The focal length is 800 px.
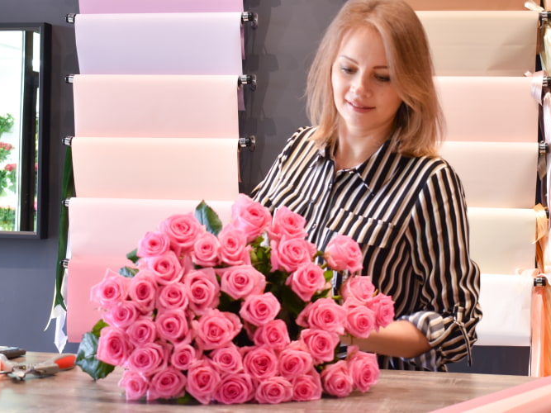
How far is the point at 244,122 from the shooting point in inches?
112

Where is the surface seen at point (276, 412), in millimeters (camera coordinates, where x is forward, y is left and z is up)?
(984, -1, -254)

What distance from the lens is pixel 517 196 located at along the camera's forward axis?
2.60m

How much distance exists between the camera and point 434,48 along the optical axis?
2.65 meters

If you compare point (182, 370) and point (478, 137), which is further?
point (478, 137)

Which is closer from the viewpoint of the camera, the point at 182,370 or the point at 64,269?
the point at 182,370

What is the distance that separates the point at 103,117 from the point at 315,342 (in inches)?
76.8

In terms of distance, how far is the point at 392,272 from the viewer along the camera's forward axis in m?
1.58

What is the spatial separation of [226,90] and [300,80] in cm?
28

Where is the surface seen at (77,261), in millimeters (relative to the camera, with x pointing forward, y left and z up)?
(2763, 688, -191)

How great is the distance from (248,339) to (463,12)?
190cm

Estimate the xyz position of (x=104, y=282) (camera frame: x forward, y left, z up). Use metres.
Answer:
(1.00, 0.22, -0.10)

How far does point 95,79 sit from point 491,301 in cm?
154

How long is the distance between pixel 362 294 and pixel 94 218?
1828 millimetres

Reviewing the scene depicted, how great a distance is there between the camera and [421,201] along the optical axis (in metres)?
1.54

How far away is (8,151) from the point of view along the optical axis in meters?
2.94

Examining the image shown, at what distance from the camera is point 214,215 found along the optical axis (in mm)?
1108

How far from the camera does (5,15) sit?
3010 millimetres

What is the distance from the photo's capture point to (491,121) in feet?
8.63

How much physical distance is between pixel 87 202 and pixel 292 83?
83 centimetres

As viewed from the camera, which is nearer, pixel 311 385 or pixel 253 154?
pixel 311 385
